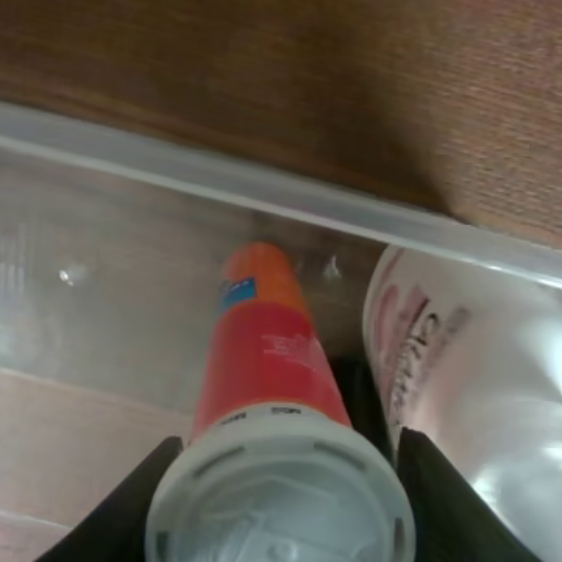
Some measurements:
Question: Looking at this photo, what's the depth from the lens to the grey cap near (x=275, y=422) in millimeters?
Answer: 71

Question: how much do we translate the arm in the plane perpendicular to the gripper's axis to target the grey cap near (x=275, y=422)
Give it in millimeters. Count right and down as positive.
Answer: 1, -23

